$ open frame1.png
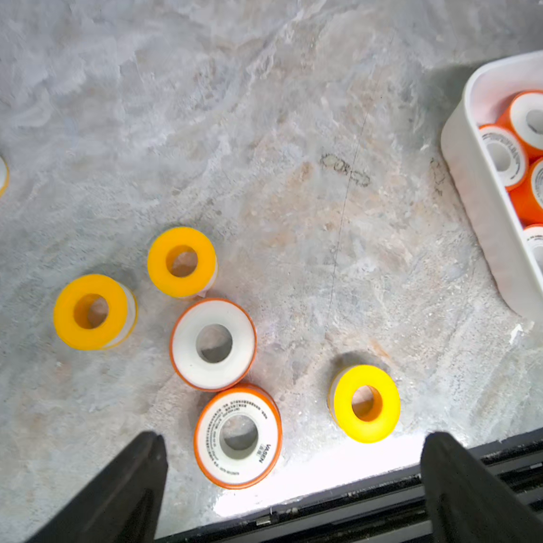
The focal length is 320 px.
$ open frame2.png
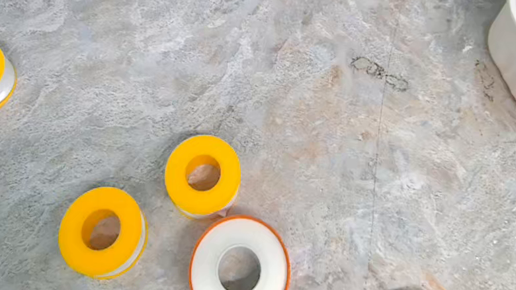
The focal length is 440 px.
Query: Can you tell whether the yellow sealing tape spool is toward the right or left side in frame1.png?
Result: right
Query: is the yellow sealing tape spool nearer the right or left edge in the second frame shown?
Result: left
